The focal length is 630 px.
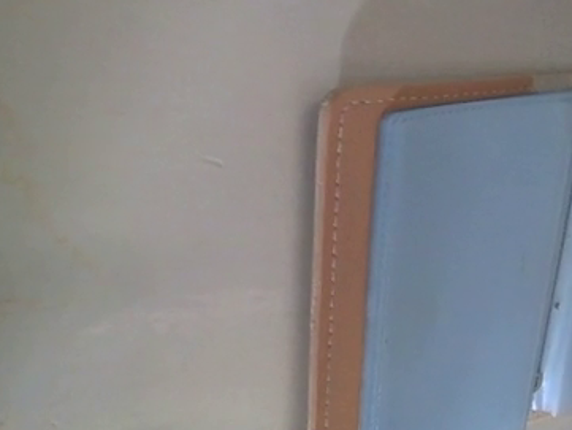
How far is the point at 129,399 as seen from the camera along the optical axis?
4.62 inches

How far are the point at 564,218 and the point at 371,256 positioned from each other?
0.061 meters

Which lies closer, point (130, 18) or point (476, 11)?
point (130, 18)

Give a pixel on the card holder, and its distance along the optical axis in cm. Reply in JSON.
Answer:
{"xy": [510, 268], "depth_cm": 15.2}

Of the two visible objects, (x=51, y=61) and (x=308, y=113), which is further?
(x=308, y=113)

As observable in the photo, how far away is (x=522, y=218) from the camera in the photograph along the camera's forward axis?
147mm

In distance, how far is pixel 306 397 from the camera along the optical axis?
0.142 metres

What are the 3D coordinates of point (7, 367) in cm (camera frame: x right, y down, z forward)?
(-4.7, 2.6, 10.3)

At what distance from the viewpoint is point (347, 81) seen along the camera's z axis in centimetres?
12.2

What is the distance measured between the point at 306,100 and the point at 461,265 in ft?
0.177

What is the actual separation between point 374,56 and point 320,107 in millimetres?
15

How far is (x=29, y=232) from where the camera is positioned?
0.324 ft

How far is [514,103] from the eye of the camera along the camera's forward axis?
0.135 metres

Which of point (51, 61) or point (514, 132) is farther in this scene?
point (514, 132)

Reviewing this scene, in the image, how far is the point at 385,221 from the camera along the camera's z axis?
12.6 cm

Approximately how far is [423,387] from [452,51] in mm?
78

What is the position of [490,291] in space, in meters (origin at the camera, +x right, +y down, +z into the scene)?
(0.049, 0.018, 0.150)

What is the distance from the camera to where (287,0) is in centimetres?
11.0
